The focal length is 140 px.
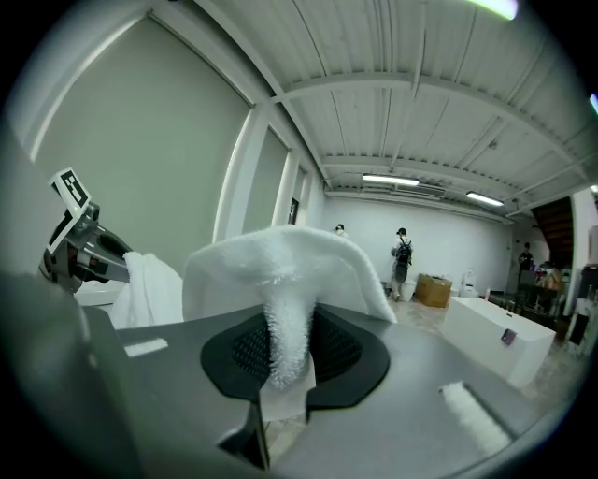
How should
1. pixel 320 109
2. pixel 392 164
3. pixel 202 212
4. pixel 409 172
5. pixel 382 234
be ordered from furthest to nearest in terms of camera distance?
pixel 382 234 > pixel 409 172 > pixel 392 164 > pixel 320 109 > pixel 202 212

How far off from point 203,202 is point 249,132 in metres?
0.87

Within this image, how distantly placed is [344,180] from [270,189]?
2.44 meters

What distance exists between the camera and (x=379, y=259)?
3410mm

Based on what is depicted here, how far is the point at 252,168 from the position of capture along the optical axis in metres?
1.38

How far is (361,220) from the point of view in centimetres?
371.2

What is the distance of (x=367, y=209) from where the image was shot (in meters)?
3.67

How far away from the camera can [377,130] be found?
66.27 inches

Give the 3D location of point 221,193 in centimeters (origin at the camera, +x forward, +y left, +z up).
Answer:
(125.2, 75.5, 39.6)

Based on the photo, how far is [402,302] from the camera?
2456 mm

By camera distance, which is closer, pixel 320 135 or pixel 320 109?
pixel 320 109

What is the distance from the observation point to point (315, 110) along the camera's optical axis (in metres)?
1.59

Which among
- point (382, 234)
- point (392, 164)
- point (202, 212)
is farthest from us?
point (382, 234)

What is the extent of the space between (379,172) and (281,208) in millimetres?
2402

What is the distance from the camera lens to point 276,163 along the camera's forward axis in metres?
1.97

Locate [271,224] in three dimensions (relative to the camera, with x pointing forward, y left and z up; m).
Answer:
(2.130, 0.423, 0.148)

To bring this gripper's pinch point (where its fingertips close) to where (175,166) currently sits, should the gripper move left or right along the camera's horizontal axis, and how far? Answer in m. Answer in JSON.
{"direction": "left", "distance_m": 0.931}

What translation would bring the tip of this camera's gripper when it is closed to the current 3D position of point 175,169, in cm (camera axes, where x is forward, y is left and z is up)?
(70.0, 93.1, 53.7)

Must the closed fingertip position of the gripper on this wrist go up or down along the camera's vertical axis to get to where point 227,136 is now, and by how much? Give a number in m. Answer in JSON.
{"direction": "up", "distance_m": 1.026}

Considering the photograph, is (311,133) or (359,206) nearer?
(311,133)

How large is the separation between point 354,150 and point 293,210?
66.56 inches

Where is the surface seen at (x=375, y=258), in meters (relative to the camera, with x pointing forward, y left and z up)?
(3.463, -2.034, -0.669)

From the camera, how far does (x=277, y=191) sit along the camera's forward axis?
213.9 cm

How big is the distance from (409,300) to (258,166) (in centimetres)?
398.3

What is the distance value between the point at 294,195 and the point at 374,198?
2.26 metres

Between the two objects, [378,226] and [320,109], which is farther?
[378,226]

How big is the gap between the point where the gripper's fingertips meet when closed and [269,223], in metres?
2.04
